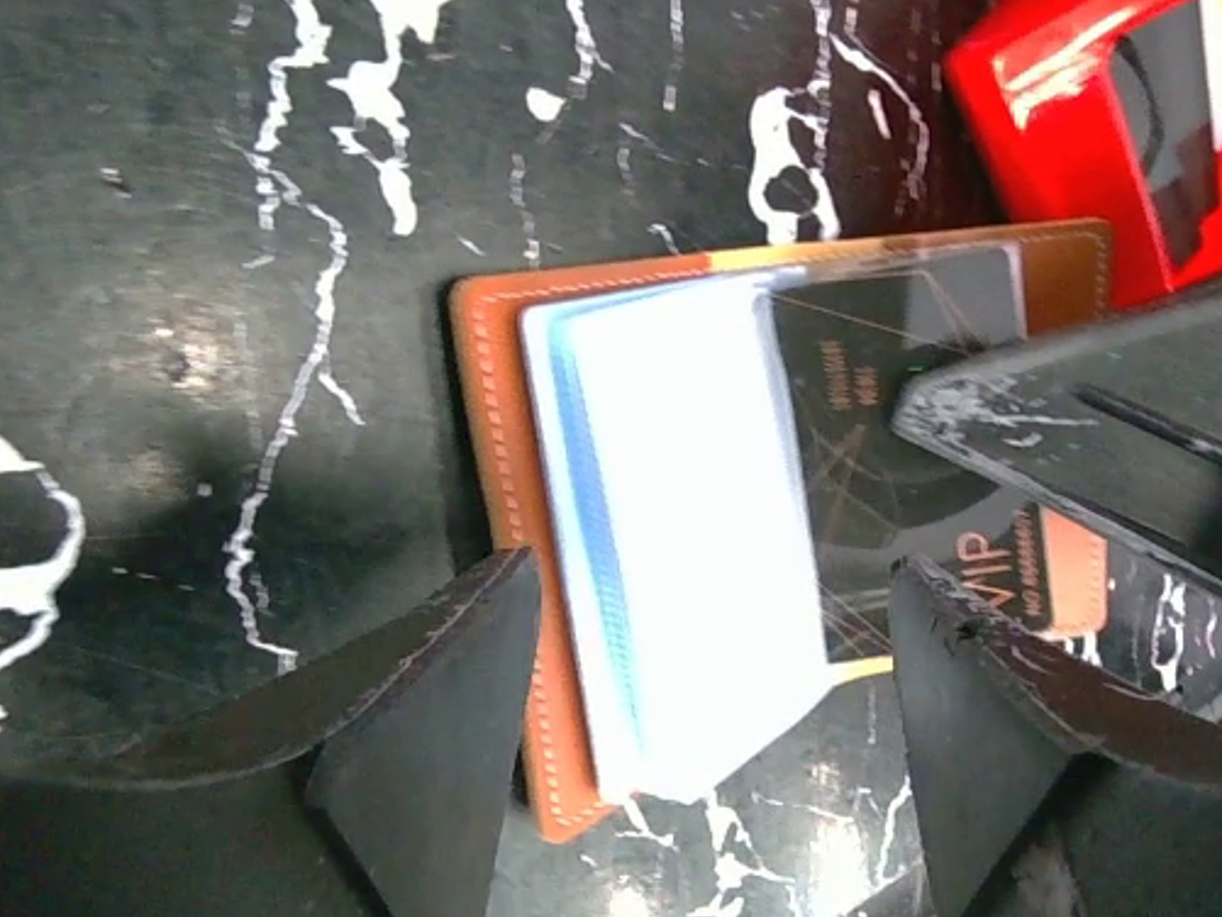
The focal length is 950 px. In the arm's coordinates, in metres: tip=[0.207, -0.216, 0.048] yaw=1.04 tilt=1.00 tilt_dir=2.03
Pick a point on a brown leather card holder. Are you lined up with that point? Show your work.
Brown leather card holder: pixel (491, 496)
Spot straight below the gripper: (607, 547)
Offset right in the picture ≈ -0.019 m
Offset up in the picture ≈ 0.010 m
Picture right, in the arm's axes = (cos(yaw), sin(yaw)) = (cos(1.04), sin(1.04)) = (0.506, 0.862)
Picture up, in the arm's axes = (-sin(yaw), cos(yaw)) = (-0.862, 0.506)
Move = offset right × picture right + offset up × picture up = -0.019 × (0.506, 0.862) + 0.010 × (-0.862, 0.506) = (-0.018, -0.011) m
Target = tip + move = (0.207, -0.216) + (-0.018, -0.011) = (0.189, -0.227) m
Distance to move = √((-0.018)² + (-0.011)²) = 0.021 m
Lined up (within 0.02 m)? 0.021 ≥ 0.02, so no
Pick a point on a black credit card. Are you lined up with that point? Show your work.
Black credit card: pixel (876, 430)
Spot straight below the gripper: (607, 547)
Offset right in the picture ≈ 0.062 m
Offset up in the picture ≈ 0.020 m
Picture right, in the arm's axes = (cos(yaw), sin(yaw)) = (cos(1.04), sin(1.04)) = (0.506, 0.862)
Picture up, in the arm's axes = (-sin(yaw), cos(yaw)) = (-0.862, 0.506)
Move = offset right × picture right + offset up × picture up = 0.062 × (0.506, 0.862) + 0.020 × (-0.862, 0.506) = (0.014, 0.064) m
Target = tip + move = (0.207, -0.216) + (0.014, 0.064) = (0.221, -0.152) m
Distance to move = √(0.014² + 0.064²) = 0.066 m
Lined up (within 0.02 m)? 0.066 ≥ 0.02, so no
